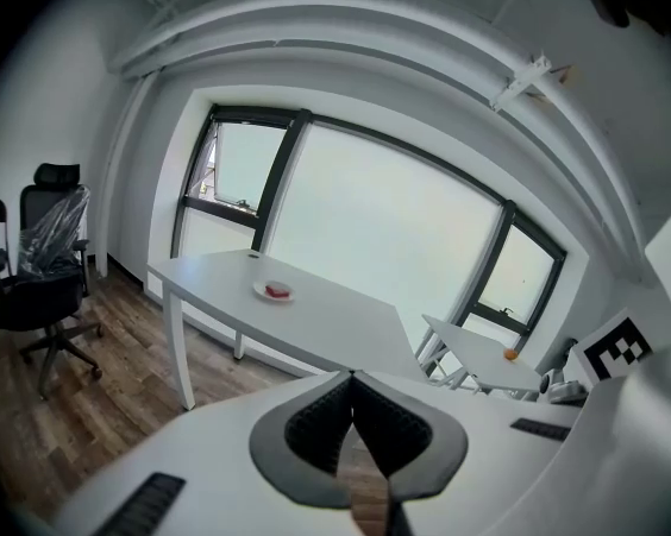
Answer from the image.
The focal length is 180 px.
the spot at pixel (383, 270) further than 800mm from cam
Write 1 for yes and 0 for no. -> 1
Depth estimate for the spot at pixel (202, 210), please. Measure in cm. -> approx. 129.9cm
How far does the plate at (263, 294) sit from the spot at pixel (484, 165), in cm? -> approx. 133.3cm
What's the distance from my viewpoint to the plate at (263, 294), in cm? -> approx. 52.9cm
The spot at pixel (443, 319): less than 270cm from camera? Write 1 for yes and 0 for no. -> 1
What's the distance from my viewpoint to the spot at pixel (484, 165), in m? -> approx. 0.800m
